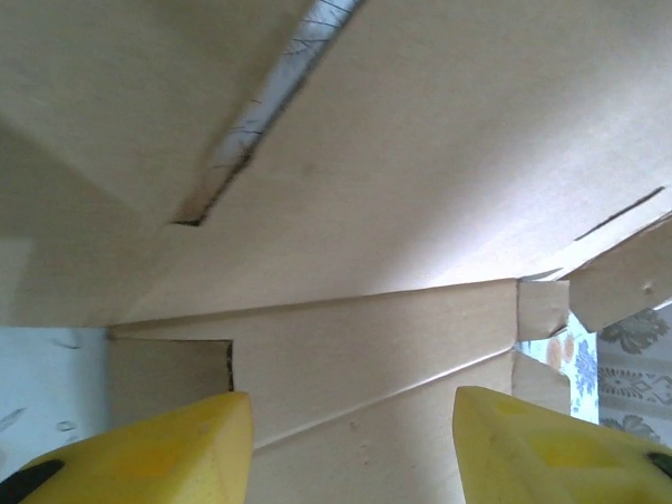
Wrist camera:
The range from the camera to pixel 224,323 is 14.9 centimetres.
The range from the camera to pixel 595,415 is 46.4 centimetres.
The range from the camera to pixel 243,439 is 8.8 centimetres.
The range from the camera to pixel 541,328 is 33.1 centimetres.
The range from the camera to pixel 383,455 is 20.9 centimetres.
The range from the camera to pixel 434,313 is 24.1 centimetres.
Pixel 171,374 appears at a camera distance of 13.6 centimetres.
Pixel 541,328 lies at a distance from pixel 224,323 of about 27.0 centimetres.
